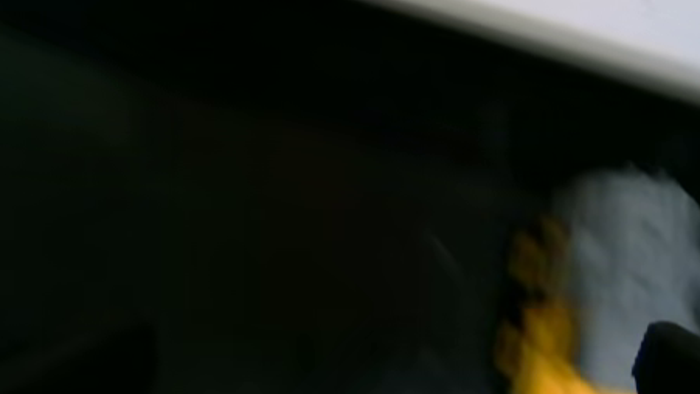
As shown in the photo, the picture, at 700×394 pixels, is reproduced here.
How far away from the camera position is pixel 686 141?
0.893ft

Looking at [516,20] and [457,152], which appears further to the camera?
[457,152]

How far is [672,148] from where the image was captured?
271 mm

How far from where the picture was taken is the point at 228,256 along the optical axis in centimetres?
25.3

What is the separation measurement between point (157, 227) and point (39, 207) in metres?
0.063

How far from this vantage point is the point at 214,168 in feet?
0.888

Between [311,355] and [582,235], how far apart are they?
132 millimetres

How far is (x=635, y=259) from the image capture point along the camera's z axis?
184 mm

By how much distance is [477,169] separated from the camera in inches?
10.55

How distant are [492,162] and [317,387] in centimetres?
14.5

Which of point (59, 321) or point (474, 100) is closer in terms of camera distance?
point (59, 321)

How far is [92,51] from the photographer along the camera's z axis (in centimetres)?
29.6

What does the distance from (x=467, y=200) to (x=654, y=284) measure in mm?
101

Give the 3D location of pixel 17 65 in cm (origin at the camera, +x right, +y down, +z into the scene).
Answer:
(-19.0, -7.5, 29.4)

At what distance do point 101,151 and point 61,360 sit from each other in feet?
0.725

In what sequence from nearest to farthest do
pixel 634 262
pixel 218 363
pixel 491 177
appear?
pixel 634 262 < pixel 218 363 < pixel 491 177

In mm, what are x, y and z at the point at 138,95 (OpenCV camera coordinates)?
(-118, -57, 286)

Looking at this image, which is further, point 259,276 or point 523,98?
point 523,98

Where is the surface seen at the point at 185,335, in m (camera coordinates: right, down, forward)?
(-0.077, 0.065, 0.240)

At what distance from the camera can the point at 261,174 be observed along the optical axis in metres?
0.269

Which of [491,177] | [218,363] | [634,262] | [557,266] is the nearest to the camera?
[634,262]

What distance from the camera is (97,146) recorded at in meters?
0.276

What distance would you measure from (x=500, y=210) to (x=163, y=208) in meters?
0.174
